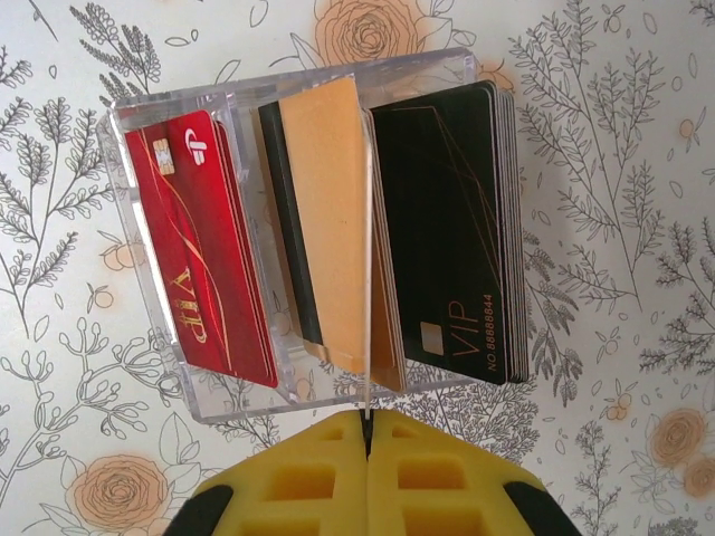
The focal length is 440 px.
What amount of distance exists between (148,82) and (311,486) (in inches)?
6.01

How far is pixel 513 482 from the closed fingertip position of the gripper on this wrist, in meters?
0.038

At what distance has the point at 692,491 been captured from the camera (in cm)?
27.3

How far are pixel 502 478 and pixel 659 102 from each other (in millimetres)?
219

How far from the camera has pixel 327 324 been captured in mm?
142

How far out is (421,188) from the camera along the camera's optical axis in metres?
0.129

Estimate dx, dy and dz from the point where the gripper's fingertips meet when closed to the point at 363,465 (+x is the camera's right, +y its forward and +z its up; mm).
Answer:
(-1, -25, 4)

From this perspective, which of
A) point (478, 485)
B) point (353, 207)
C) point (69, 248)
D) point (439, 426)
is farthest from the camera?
point (439, 426)

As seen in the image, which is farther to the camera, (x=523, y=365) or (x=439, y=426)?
(x=439, y=426)

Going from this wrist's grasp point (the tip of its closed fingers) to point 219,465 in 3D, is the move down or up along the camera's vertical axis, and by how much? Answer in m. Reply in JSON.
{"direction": "down", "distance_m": 0.055}

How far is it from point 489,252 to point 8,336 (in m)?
0.181

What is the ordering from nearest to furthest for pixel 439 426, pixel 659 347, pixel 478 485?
pixel 478 485 < pixel 439 426 < pixel 659 347

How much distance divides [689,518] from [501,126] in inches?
12.37

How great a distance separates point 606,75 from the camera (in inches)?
7.78

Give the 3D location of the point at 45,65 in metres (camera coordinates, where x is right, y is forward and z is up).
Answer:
(-0.110, 0.150, 0.071)

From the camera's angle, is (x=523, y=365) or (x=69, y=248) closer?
(x=523, y=365)

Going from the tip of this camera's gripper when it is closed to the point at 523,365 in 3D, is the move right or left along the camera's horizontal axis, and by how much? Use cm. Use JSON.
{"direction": "right", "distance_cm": 4.8}

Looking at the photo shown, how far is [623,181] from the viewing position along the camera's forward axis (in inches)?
8.35

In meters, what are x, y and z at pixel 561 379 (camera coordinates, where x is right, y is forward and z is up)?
(0.107, 0.231, -0.059)

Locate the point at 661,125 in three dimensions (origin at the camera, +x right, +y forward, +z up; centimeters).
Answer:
(14.7, 21.0, 6.9)

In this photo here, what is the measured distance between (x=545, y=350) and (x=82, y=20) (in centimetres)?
24.3

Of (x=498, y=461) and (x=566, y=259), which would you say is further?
(x=566, y=259)

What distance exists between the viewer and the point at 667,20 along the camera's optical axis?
198mm

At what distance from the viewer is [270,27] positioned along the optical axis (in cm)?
16.3

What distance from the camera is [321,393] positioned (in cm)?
20.0

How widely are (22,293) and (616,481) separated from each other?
319 millimetres

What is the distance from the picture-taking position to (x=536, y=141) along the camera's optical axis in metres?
0.197
